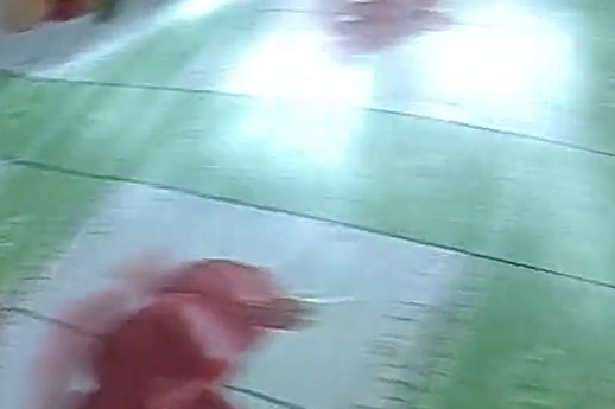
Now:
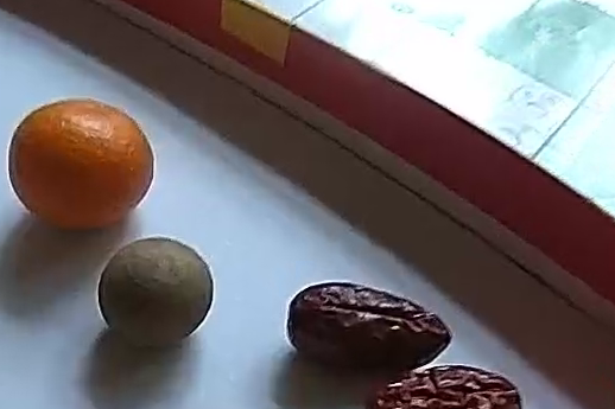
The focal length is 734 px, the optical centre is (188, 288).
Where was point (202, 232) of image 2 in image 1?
out of view
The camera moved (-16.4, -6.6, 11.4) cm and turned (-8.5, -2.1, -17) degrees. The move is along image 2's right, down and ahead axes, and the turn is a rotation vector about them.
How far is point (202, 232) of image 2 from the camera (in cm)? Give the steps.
In image 1: out of view, so can't triangulate
Depth: about 17.6 cm
